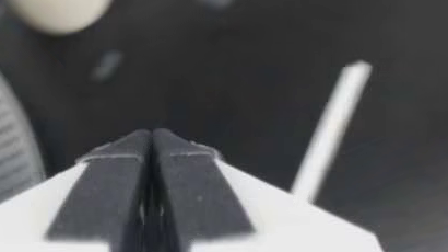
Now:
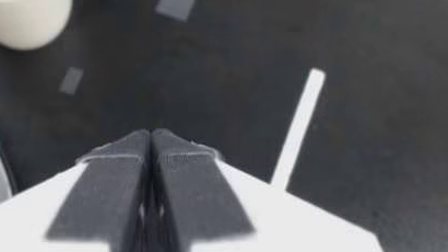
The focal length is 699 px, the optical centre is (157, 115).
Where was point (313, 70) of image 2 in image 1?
[359, 62]
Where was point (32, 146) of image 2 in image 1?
[66, 131]
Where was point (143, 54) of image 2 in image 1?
[181, 41]
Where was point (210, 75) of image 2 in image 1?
[248, 65]
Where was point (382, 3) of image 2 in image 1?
out of view
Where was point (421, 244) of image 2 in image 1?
out of view
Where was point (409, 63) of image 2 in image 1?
out of view
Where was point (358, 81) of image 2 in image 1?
[402, 78]
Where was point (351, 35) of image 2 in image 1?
[397, 29]
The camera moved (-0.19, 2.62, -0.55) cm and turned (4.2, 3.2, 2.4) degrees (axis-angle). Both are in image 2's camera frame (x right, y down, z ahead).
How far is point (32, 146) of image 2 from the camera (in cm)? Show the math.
Match in image 1: (66, 131)
Lens distortion: small
Corrected for the turn = (66, 131) rotated by (-4.2, -3.2, -2.4) degrees = (27, 187)
Disparity in y = 187 − 146 = 41 px
Pixels from centre = 187 − 115 = 72 px
Depth = (focal length × move down − pixels from centre × move ahead) / disparity = (699 × 2.62 − 72 × (-0.55)) / 41 = (1831.38 − (-39.6)) / 41 = 1870.98 / 41 = 45.6 cm
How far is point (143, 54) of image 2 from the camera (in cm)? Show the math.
Match in image 1: (181, 41)
Lens distortion: small
Corrected for the turn = (181, 41) rotated by (-4.2, -3.2, -2.4) degrees = (140, 92)
Disparity in y = 92 − 54 = 38 px
Pixels from centre = 92 − 115 = -23 px
Depth = (focal length × move down − pixels from centre × move ahead) / disparity = (699 × 2.62 − (-23) × (-0.55)) / 38 = (1831.38 − 12.65) / 38 = 1818.73 / 38 = 47.9 cm
